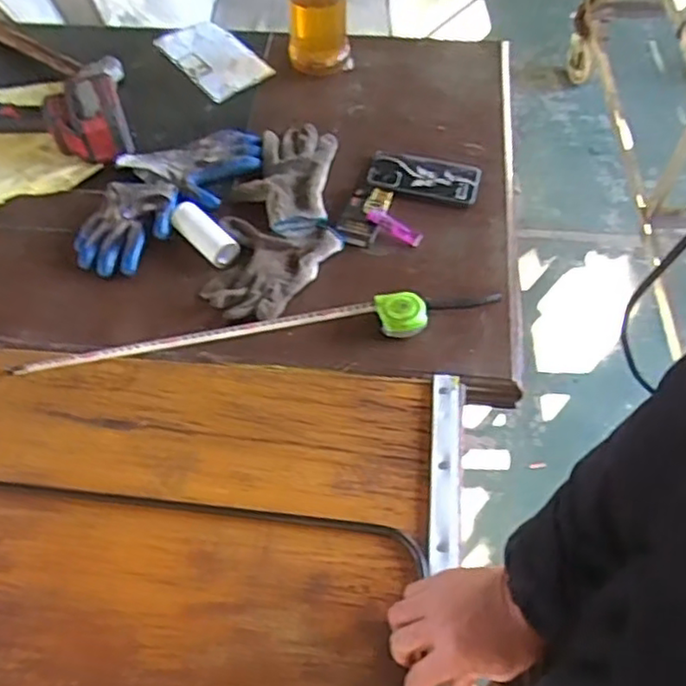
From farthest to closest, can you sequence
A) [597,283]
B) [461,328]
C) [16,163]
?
1. [597,283]
2. [16,163]
3. [461,328]

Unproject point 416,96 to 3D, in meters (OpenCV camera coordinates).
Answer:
(0.114, -0.381, 1.057)

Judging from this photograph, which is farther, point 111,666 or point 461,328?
point 461,328

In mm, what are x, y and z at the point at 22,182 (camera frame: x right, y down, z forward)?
(-477, -239, 999)

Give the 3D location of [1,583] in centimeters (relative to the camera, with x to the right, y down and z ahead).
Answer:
(-35.6, 25.1, 67.8)

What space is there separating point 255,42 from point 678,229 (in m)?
1.194

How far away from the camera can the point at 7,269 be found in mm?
902

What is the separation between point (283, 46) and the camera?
112.4 cm

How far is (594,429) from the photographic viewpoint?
157.6 centimetres

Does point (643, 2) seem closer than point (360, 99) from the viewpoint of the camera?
No

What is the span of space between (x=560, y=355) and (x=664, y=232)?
0.405 meters

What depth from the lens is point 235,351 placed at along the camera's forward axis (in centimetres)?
82.5

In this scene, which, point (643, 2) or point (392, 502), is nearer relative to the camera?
point (392, 502)

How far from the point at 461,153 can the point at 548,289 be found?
0.916m

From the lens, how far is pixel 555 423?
159.0 cm

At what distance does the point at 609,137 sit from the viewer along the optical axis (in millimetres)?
2127

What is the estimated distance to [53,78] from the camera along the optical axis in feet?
3.697

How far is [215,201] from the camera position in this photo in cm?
94.3

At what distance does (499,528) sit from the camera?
145.9 centimetres

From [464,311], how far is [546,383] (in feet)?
2.880

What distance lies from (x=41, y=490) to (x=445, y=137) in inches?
28.91

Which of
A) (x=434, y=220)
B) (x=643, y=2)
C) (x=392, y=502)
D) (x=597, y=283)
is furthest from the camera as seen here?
(x=643, y=2)

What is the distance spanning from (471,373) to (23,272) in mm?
609
